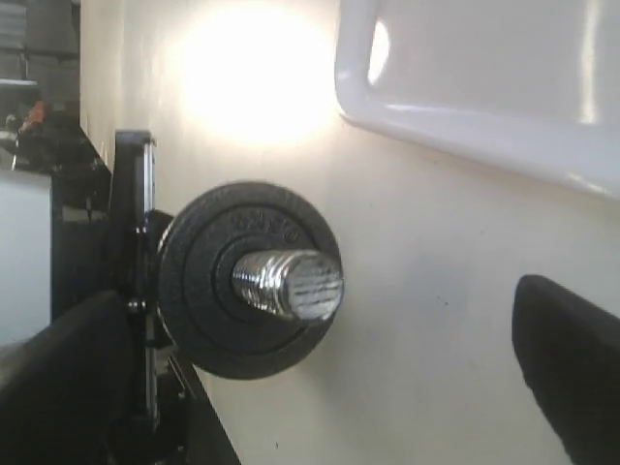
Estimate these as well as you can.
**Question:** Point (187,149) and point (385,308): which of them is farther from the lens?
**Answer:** Point (187,149), I'd say.

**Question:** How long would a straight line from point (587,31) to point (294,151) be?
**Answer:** approx 19.8 centimetres

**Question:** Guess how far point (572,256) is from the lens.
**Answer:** I'd estimate 15.4 centimetres.

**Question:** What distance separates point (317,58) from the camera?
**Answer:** I'd say 29.8 centimetres.

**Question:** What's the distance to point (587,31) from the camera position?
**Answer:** Roughly 14.8 centimetres from the viewpoint.

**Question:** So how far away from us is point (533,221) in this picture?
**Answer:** 16.5 centimetres or so.

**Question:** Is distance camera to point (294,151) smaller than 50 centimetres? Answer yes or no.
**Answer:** yes

